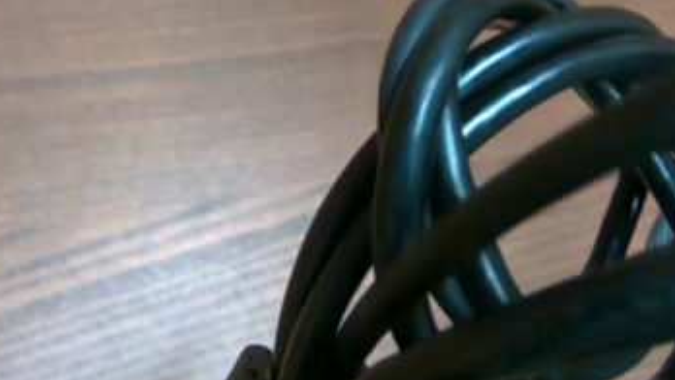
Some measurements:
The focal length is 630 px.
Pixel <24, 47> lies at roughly 365 mm from the camera.
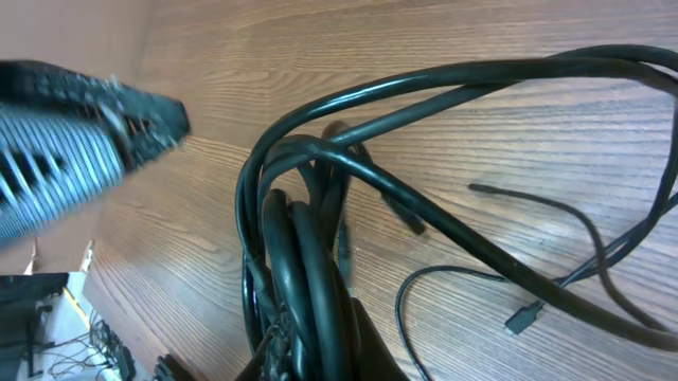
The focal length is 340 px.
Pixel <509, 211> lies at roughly 307 mm from the camera.
